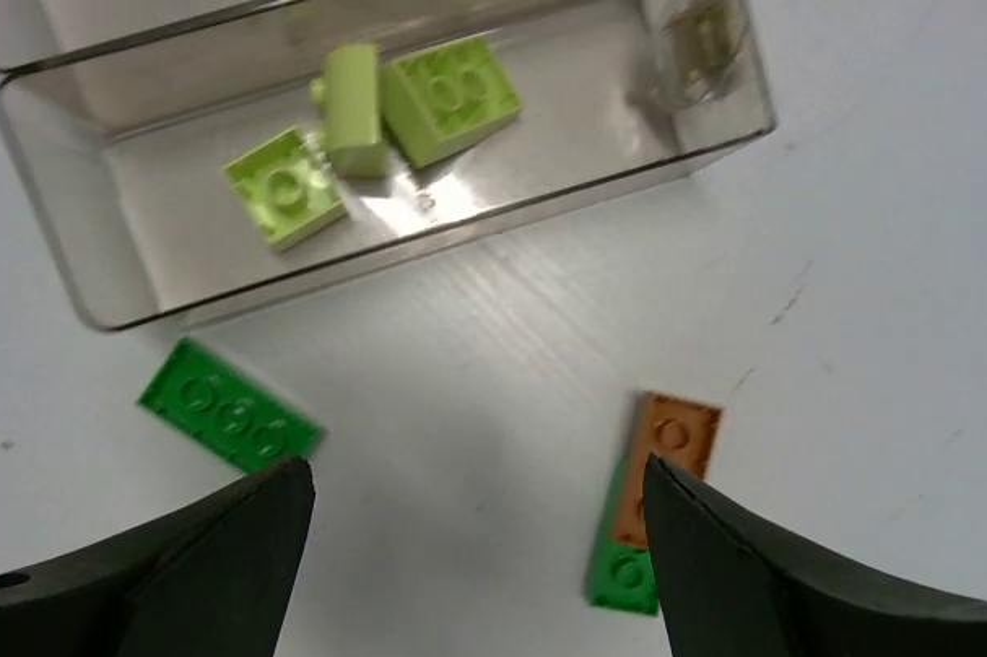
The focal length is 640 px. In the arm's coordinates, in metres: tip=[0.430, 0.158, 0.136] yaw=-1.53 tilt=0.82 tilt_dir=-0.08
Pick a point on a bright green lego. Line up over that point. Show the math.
Bright green lego: pixel (449, 93)
Going straight down, the gripper lands at: (452, 418)
Offset right in the picture ≈ -0.003 m
Offset up in the picture ≈ 0.120 m
Picture right, in the arm's axes = (cos(yaw), sin(yaw)) = (cos(-1.53), sin(-1.53)) = (0.041, -0.999)
Picture up, in the arm's axes = (-sin(yaw), cos(yaw)) = (0.999, 0.041)
Move = offset right · picture right + offset up · picture up = -0.003 · (0.041, -0.999) + 0.120 · (0.999, 0.041) = (0.120, 0.008) m
Target = tip + move = (0.430, 0.158) + (0.120, 0.008) = (0.550, 0.166) m
Length of the move = √(0.120² + 0.008²) = 0.120 m
Already lined up (within 0.02 m)? 0.120 ≥ 0.02, so no
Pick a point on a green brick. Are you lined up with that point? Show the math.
Green brick: pixel (207, 399)
Going straight down, the gripper lands at: (452, 418)
Offset right in the picture ≈ -0.098 m
Offset up in the picture ≈ 0.009 m
Picture right, in the arm's axes = (cos(yaw), sin(yaw)) = (cos(-1.53), sin(-1.53)) = (0.041, -0.999)
Picture up, in the arm's axes = (-sin(yaw), cos(yaw)) = (0.999, 0.041)
Move = offset right · picture right + offset up · picture up = -0.098 · (0.041, -0.999) + 0.009 · (0.999, 0.041) = (0.005, 0.098) m
Target = tip + move = (0.430, 0.158) + (0.005, 0.098) = (0.435, 0.256) m
Length of the move = √(0.005² + 0.098²) = 0.098 m
Lined up (within 0.02 m)? 0.098 ≥ 0.02, so no
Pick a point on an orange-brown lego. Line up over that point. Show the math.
Orange-brown lego: pixel (677, 430)
Going straight down, the gripper lands at: (452, 418)
Offset right in the picture ≈ 0.091 m
Offset up in the picture ≈ -0.005 m
Picture right, in the arm's axes = (cos(yaw), sin(yaw)) = (cos(-1.53), sin(-1.53)) = (0.041, -0.999)
Picture up, in the arm's axes = (-sin(yaw), cos(yaw)) = (0.999, 0.041)
Move = offset right · picture right + offset up · picture up = 0.091 · (0.041, -0.999) + (-0.005) · (0.999, 0.041) = (-0.001, -0.091) m
Target = tip + move = (0.430, 0.158) + (-0.001, -0.091) = (0.429, 0.067) m
Length of the move = √((-0.001)² + (-0.091)²) = 0.091 m
Already lined up (within 0.02 m)? 0.091 ≥ 0.02, so no
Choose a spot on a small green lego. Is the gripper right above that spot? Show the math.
Small green lego: pixel (345, 93)
Going straight down, the gripper lands at: (452, 418)
Offset right in the picture ≈ -0.037 m
Offset up in the picture ≈ 0.112 m
Picture right, in the arm's axes = (cos(yaw), sin(yaw)) = (cos(-1.53), sin(-1.53)) = (0.041, -0.999)
Picture up, in the arm's axes = (-sin(yaw), cos(yaw)) = (0.999, 0.041)
Move = offset right · picture right + offset up · picture up = -0.037 · (0.041, -0.999) + 0.112 · (0.999, 0.041) = (0.110, 0.042) m
Target = tip + move = (0.430, 0.158) + (0.110, 0.042) = (0.540, 0.200) m
Length of the move = √(0.110² + 0.042²) = 0.118 m
Lined up (within 0.02 m)? 0.118 ≥ 0.02, so no
